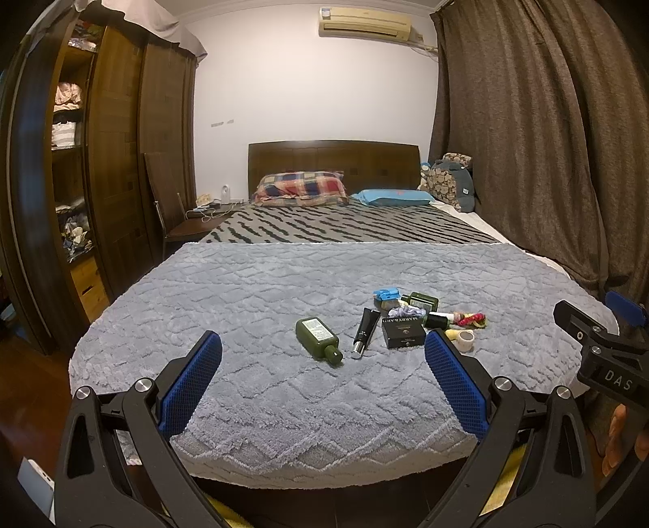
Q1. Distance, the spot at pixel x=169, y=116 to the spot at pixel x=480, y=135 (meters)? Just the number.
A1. 2.30

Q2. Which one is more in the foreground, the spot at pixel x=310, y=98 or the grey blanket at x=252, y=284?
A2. grey blanket at x=252, y=284

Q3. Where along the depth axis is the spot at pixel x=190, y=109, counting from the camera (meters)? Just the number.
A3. 1.67

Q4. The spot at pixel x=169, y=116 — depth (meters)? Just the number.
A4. 1.44

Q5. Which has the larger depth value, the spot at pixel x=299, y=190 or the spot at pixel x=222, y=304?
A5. spot at pixel x=299, y=190

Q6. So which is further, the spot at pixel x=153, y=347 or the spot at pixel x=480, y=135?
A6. spot at pixel x=480, y=135

